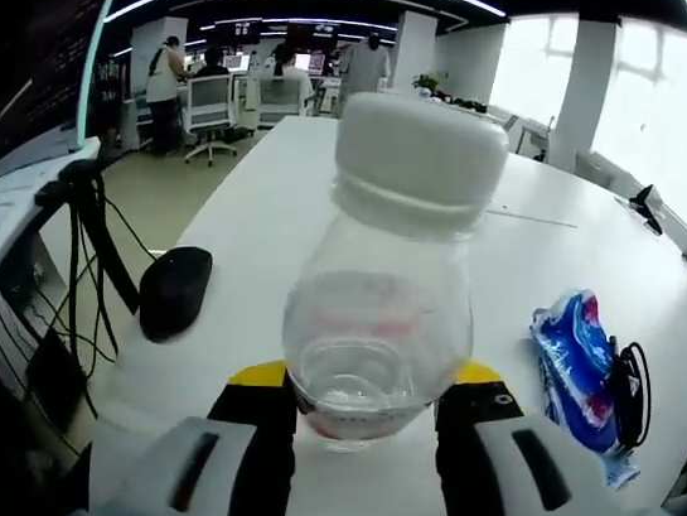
[request] For the log: distance between the surface at x=525, y=143 and the surface at x=580, y=258?
[a] 1.7 m
[b] 0.9 m
[c] 3.1 m
[reply] c
[request] Is the surface at x=402, y=43 less than 7.2 m out from the lens?
[a] Yes
[b] No
[reply] a
[request] Of the surface at x=270, y=235 and the surface at x=525, y=143, which sits deeper in the scene?
[a] the surface at x=525, y=143
[b] the surface at x=270, y=235
[reply] a
[request] Which one is more in the foreground, the surface at x=522, y=133 or the surface at x=580, y=258?
[a] the surface at x=522, y=133
[b] the surface at x=580, y=258
[reply] b
